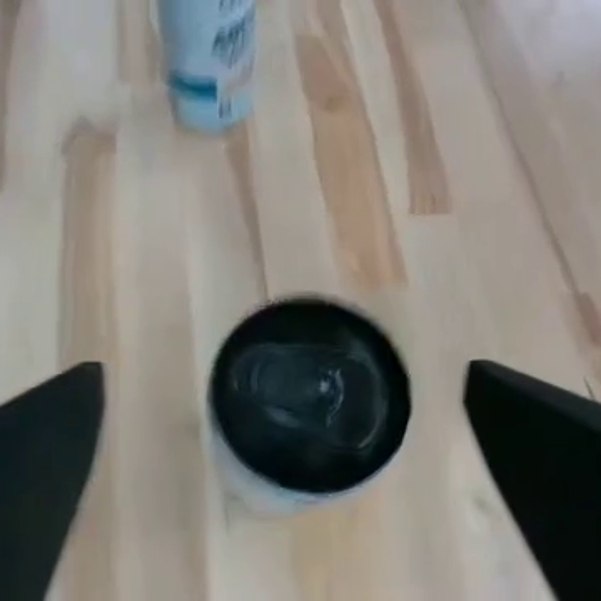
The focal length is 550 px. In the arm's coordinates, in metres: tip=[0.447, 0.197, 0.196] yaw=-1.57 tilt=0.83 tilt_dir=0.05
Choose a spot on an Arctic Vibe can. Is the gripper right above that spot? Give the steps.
Arctic Vibe can: at (209, 25)
Spot straight below the gripper: (291, 440)
Offset right in the picture ≈ -0.036 m
Offset up in the picture ≈ 0.230 m
Picture right, in the arm's axes = (cos(yaw), sin(yaw)) = (cos(-1.57), sin(-1.57)) = (0.001, -1.000)
Picture up, in the arm's axes = (-sin(yaw), cos(yaw)) = (1.000, 0.001)
Move = offset right × picture right + offset up × picture up = -0.036 × (0.001, -1.000) + 0.230 × (1.000, 0.001) = (0.230, 0.036) m
New position = tip + move = (0.447, 0.197) + (0.230, 0.036) = (0.677, 0.233) m
Length of the move = √(0.230² + 0.036²) = 0.233 m
Lined up (within 0.02 m)? 0.233 ≥ 0.02, so no
